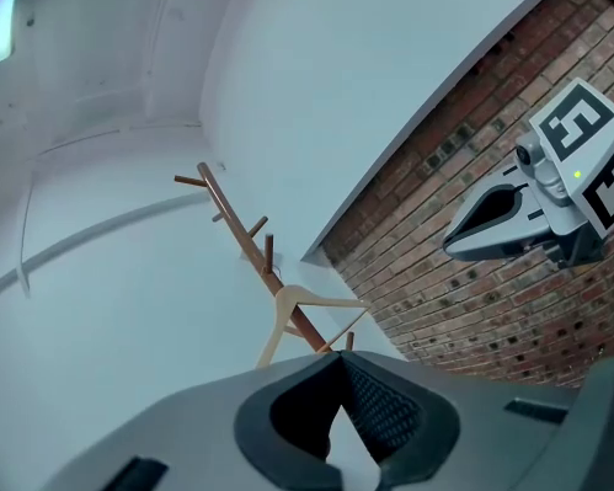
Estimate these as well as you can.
How far is the spot at pixel <198, 113> from me, looking through this camera?
In camera coordinates, the spot at pixel <198, 113> has a depth of 1.414 m.
How far from the camera would you say the spot at pixel <369, 259> is?
Along the camera's viewing axis, the spot at pixel <369, 259> is 0.836 m out.
is the spot at pixel <492, 181> behind the spot at pixel <428, 355> depth-wise
Yes or no?
No.
Give me the range from the camera to the spot at pixel <380, 185>.
The spot at pixel <380, 185> sits 0.685 m from the camera.
How far away does the spot at pixel <369, 218> sit from the point where this was shot?
The scene depth at the spot at pixel <369, 218> is 0.772 m.
